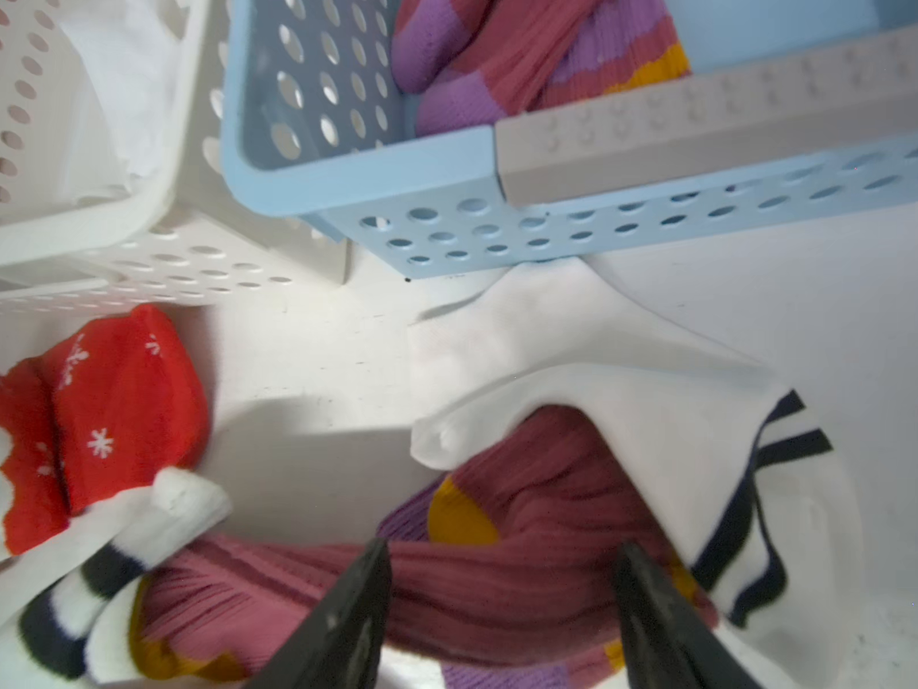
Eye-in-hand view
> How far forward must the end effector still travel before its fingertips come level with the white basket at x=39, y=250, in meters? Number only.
0.032
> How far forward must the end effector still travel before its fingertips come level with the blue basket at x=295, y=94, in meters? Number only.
0.063
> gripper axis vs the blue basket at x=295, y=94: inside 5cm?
no
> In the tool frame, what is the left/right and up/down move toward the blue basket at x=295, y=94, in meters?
left by 0.058, up by 0.098
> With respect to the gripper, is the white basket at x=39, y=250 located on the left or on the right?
left
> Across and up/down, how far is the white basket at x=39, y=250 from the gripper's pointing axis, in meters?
left by 0.115, up by 0.064
